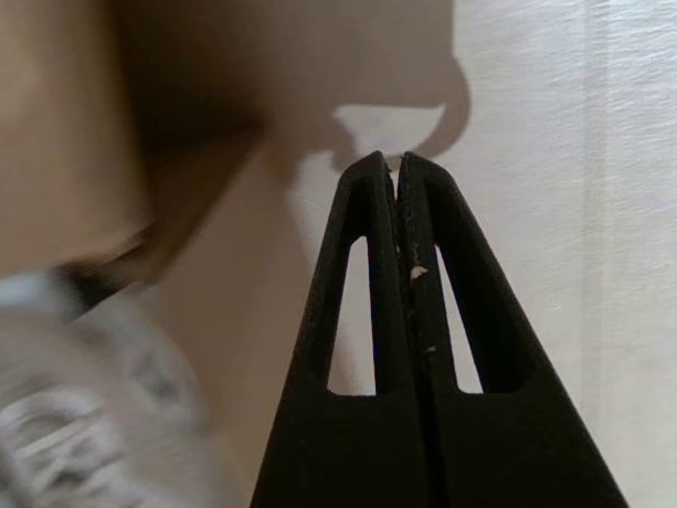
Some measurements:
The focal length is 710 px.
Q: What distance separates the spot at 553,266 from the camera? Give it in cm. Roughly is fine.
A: Estimated at 29 cm.
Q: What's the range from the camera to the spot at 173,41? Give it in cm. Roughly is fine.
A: Close to 26 cm.
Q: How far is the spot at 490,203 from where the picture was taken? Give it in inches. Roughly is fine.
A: 11 in or so.
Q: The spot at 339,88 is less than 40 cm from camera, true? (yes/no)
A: Yes
